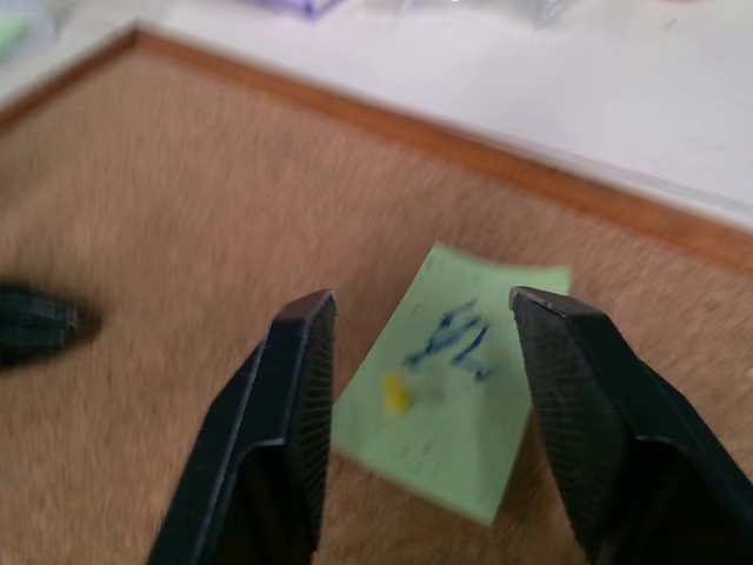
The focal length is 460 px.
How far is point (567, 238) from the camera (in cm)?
17.3
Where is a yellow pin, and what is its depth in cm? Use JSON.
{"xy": [398, 399], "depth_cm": 14.1}
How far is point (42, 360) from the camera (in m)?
0.158
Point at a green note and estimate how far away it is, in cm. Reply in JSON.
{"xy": [448, 338], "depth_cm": 15.3}
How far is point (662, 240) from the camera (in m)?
0.168
